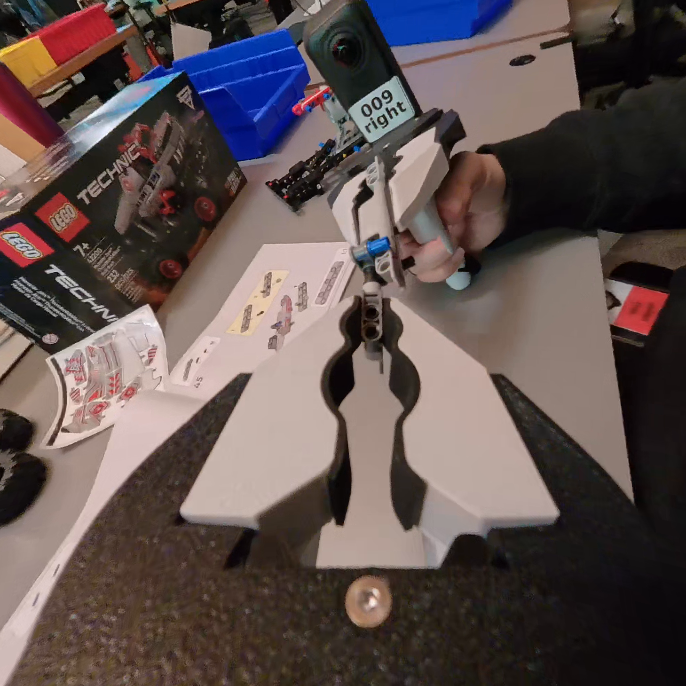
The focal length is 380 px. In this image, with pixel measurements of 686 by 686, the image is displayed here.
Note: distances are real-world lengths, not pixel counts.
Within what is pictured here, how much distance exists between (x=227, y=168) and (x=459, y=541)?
0.551 m

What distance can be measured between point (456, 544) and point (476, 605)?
0.41 inches

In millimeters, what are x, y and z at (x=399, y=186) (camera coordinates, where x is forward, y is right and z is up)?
(173, 28, 72)

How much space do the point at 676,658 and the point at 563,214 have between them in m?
0.308

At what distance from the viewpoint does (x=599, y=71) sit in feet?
3.070

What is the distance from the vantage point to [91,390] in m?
0.380

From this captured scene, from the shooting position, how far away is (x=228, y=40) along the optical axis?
10.273 ft

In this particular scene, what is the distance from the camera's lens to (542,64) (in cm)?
48.9

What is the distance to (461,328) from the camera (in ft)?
0.920

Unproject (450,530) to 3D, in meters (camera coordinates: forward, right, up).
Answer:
(0.067, 0.020, -0.034)

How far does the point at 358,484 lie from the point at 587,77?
4.119 feet

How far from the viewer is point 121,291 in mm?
389

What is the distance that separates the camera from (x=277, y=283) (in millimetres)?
387

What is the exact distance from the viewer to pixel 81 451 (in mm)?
335

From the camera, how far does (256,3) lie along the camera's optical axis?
407.0 cm

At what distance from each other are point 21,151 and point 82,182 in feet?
0.525

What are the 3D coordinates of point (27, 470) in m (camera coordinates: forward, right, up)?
(0.318, -0.243, -0.100)
